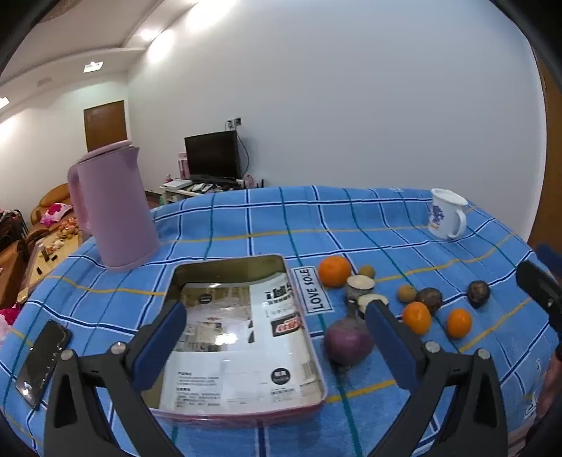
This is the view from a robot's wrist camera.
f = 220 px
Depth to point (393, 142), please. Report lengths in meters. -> around 1.110 meters
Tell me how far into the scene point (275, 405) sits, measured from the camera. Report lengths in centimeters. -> around 15.1 centimeters
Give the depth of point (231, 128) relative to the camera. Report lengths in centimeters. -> around 175.8 centimeters
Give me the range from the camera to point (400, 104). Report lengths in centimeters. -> around 96.2 centimeters
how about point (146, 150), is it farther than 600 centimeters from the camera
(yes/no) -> no
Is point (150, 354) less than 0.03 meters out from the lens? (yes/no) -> no
